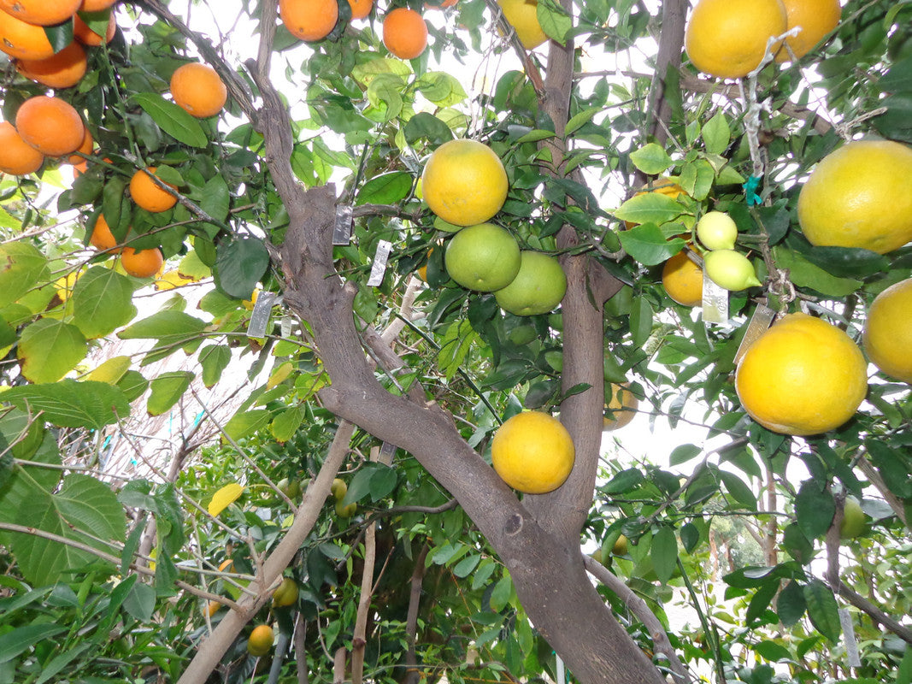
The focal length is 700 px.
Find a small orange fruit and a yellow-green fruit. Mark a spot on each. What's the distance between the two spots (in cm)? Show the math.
Small orange fruit: pixel (50, 125), depth ≈ 76.0 cm
Yellow-green fruit: pixel (464, 182), depth ≈ 70.6 cm
Offset across the image ≈ 45.6 cm
Depth offset = 76.0 - 70.6 = 5.4 cm
Distance = sqrt(offset across the image^2 + depth offset^2) = sqrt(45.6^2 + 5.4^2) = 45.9 cm
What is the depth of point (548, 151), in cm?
77.6
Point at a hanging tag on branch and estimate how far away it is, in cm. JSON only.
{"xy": [756, 328], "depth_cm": 59.1}
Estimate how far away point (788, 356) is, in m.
0.542
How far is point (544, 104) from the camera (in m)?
0.834
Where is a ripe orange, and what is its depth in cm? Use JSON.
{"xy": [802, 377], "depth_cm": 54.3}
